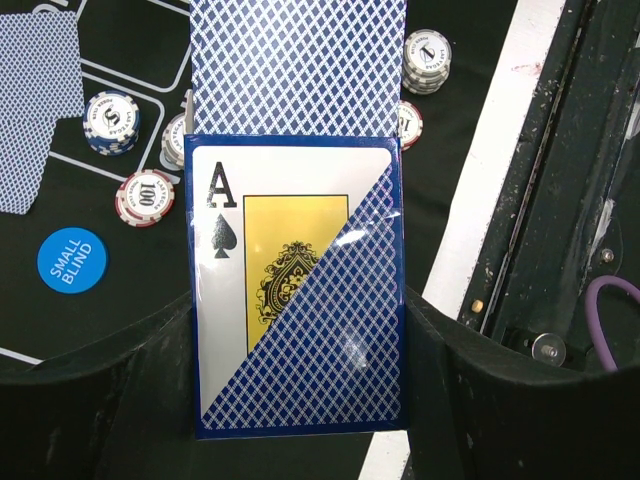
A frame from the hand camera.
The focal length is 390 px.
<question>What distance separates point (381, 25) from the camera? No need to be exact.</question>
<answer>about 12 centimetres</answer>
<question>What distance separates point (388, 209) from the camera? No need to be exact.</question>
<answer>about 12 centimetres</answer>
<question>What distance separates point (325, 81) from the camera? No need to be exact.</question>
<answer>about 12 centimetres</answer>
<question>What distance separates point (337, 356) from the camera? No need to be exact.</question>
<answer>about 12 centimetres</answer>
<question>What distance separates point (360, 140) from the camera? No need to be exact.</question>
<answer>about 12 centimetres</answer>
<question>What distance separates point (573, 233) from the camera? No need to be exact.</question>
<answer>about 34 centimetres</answer>
